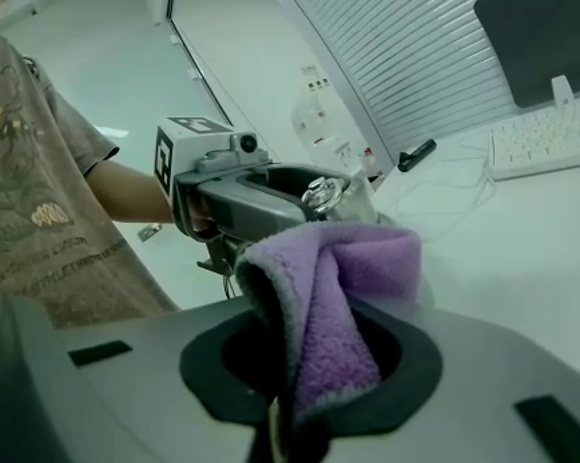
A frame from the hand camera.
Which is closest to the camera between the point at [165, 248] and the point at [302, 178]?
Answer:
The point at [302, 178].
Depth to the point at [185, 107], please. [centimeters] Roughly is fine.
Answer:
111 centimeters.
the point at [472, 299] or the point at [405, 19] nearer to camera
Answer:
The point at [472, 299].
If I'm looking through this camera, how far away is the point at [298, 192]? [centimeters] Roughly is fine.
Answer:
18 centimeters.
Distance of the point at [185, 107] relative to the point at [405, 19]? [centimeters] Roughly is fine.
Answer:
133 centimeters.
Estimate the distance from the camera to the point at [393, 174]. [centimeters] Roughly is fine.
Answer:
42 centimeters.
